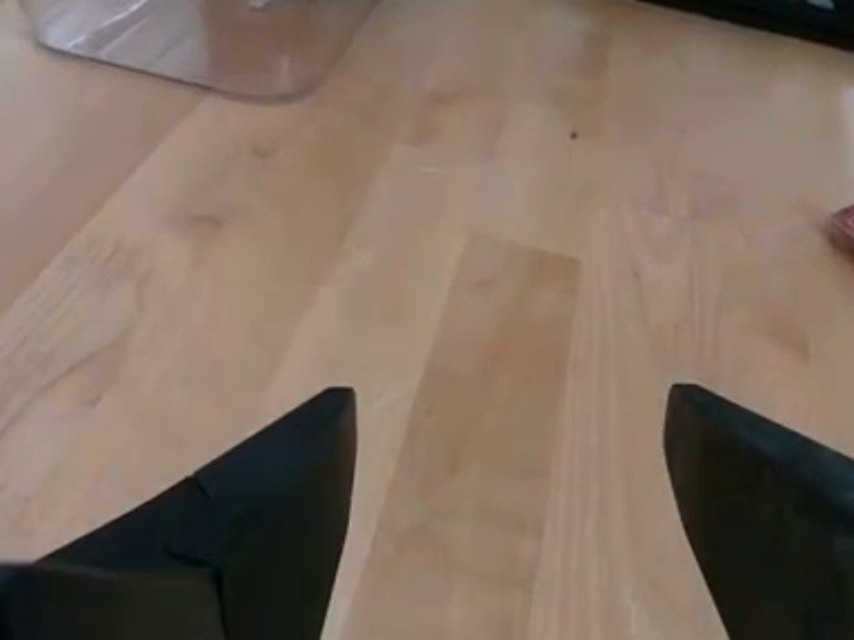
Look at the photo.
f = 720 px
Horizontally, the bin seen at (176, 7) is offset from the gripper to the left.
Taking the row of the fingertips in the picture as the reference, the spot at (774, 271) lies above it.
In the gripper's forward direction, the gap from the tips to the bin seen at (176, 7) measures 32 centimetres.
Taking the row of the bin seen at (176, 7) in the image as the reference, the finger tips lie below it.
